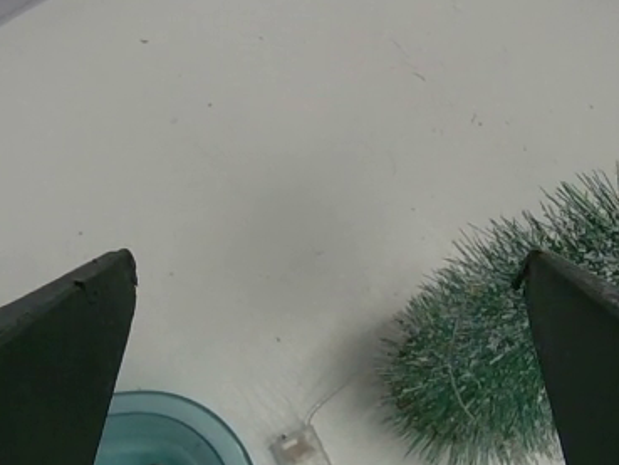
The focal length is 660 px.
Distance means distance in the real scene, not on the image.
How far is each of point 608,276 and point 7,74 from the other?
52.6 cm

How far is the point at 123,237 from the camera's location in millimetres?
549

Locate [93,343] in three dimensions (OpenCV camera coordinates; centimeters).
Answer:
(-4.1, 2.1, 12.7)

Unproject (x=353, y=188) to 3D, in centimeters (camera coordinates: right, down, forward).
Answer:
(4.0, -4.0, 59.6)

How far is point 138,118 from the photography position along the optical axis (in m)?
0.586

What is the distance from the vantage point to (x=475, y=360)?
1.173ft

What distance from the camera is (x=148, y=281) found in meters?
0.539

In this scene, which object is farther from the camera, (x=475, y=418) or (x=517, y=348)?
(x=475, y=418)

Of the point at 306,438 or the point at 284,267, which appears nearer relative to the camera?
the point at 306,438

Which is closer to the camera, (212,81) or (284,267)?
(284,267)

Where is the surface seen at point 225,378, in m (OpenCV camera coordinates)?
(-0.065, 0.113, 0.525)

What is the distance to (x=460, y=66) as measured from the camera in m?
0.659

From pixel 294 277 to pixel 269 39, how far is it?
240 millimetres

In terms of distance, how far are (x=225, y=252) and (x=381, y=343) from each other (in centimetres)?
15.1

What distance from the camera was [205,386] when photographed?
0.521 m

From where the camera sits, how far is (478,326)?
1.141 feet

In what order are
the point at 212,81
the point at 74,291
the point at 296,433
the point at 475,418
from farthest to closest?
1. the point at 212,81
2. the point at 296,433
3. the point at 475,418
4. the point at 74,291

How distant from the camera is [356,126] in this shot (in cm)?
61.8

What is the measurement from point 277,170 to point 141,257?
0.140 metres

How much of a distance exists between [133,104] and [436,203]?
29.0 cm

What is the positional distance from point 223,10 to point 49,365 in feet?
1.907

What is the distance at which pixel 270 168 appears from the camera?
590mm

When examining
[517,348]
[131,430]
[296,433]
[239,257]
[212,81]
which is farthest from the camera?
[212,81]
